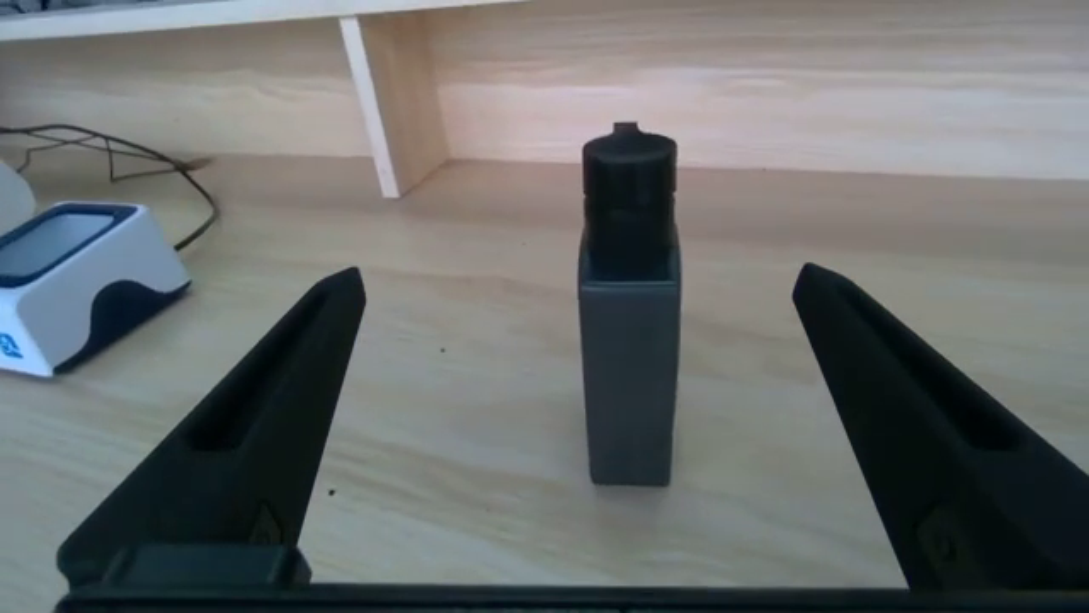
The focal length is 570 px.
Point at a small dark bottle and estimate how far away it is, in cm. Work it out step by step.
Location: (630, 254)
Edges: (581, 304), (679, 304)
Apparent size = 679 - 581 = 98 px
Real size ~ 3.1 cm
Depth = focal length * real size / apparent size = 570 * 3.1 / 98 = 18.0 cm
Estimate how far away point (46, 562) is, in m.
0.238
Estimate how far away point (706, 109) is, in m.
0.465
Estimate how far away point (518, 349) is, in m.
0.319
